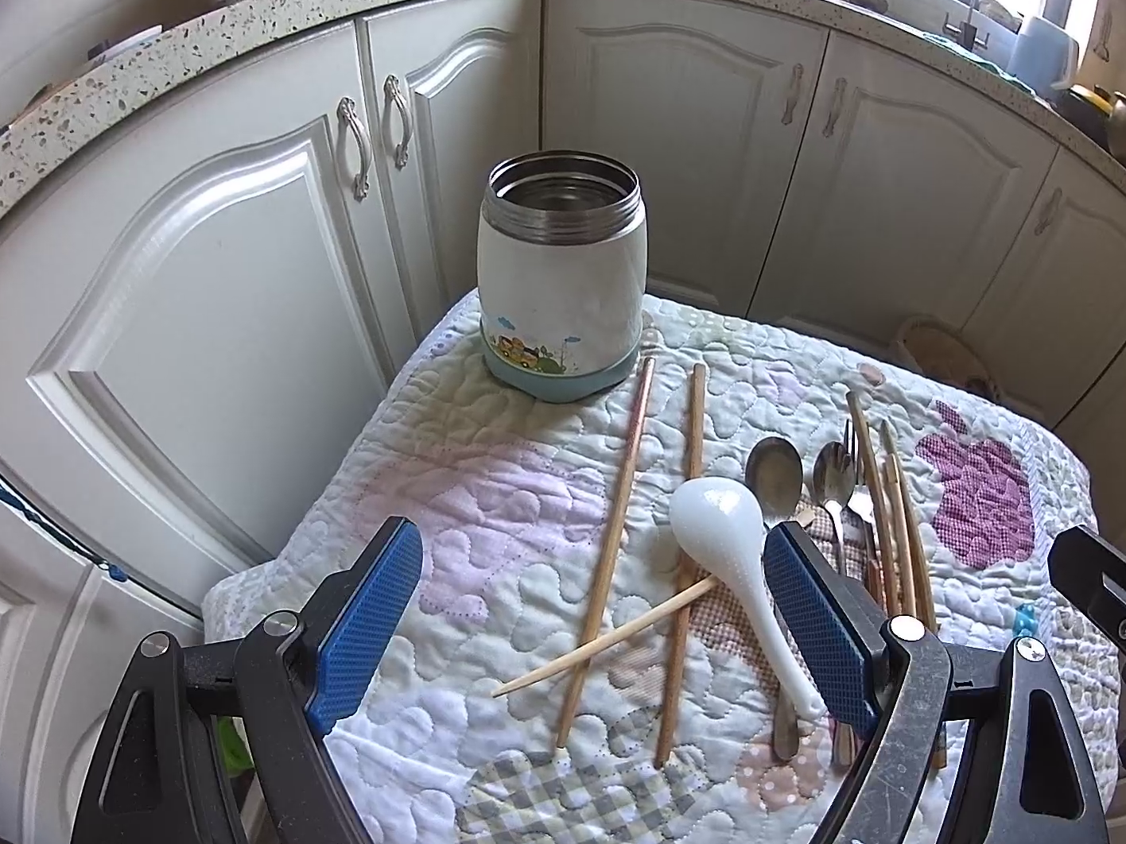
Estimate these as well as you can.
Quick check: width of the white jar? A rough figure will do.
It's about 0.09 m across.
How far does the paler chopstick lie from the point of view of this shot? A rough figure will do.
It's roughly 0.21 m from the lens.
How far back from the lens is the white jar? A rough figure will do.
Somewhere near 0.24 m.
